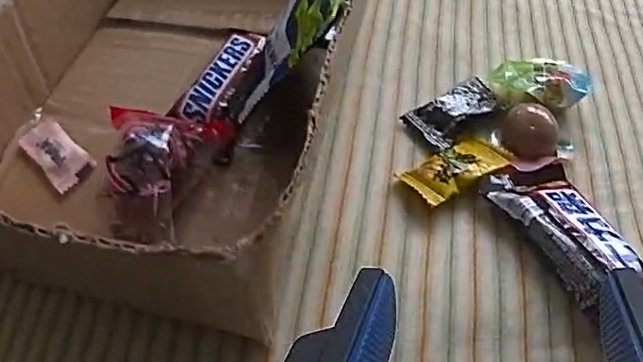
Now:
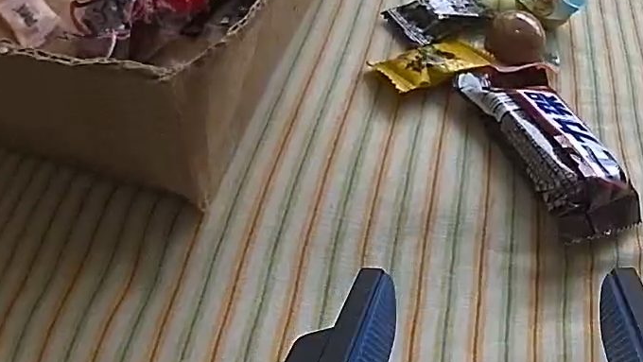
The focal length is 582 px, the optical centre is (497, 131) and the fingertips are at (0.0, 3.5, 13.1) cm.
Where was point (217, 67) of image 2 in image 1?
[275, 236]
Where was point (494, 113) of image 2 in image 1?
[521, 218]
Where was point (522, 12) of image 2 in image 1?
[534, 105]
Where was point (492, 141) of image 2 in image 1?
[522, 244]
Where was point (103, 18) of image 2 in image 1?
[141, 172]
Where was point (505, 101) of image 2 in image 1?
[530, 206]
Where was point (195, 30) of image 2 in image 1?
[226, 160]
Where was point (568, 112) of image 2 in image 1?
[588, 207]
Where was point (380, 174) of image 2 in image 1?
[425, 290]
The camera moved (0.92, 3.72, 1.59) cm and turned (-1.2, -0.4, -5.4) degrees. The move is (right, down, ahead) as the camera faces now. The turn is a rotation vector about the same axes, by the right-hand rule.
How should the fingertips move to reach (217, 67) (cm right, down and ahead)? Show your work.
Same point in image 1: (275, 236)
Lens distortion: too large to triangulate
Estimated depth ≈ 14.0 cm
Right of the camera ≈ -7.4 cm
Down from the camera ≈ -1.7 cm
Offset = (right, down, depth) − fingertips = (-7.4, -1.7, 14.0) − (0.0, 3.5, 13.1) = (-7.4, -5.2, 0.9) cm
Is that point where the fingertips would close? no
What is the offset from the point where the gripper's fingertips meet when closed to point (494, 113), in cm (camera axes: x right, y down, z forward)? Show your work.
Same point in image 1: (521, 218)
Lens distortion: small
Without the rotation = (521, 218) rotated by (1.2, 0.4, 5.4) degrees = (517, 208)
Disparity in y = 208 − 113 = 95 px
Pixels from centre = 208 − 131 = 77 px
Depth = (focal length × move down − pixels from centre × move ahead) / disparity = (582 × 3.72 − 77 × 1.59) / 95 = (2165.04 − 122.43) / 95 = 2042.61 / 95 = 21.5 cm
Right of the camera = (x − centre x) × depth / focal length = (494 − 497) × 21.5 / 582 = -0.1 cm
Down from the camera = (y − centre y) × depth / focal length = (113 − 131) × 21.5 / 582 = -0.7 cm
Offset = (right, down, depth) − fingertips = (-0.1, -0.7, 21.5) − (0.0, 3.5, 13.1) = (-0.1, -4.2, 8.4) cm
Is that point where the fingertips would close? no
